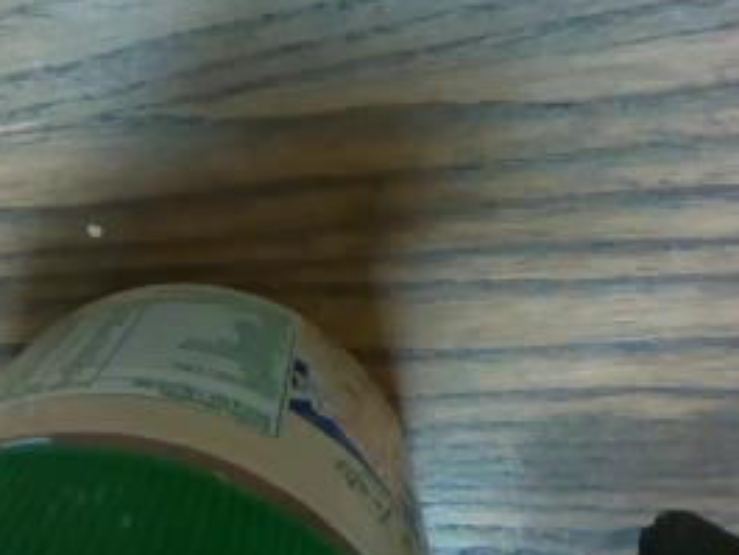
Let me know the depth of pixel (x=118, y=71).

5.0 inches

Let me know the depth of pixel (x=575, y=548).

5.9 inches

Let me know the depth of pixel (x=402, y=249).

5.4 inches

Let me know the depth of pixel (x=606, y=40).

5.2 inches

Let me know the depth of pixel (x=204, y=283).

5.4 inches

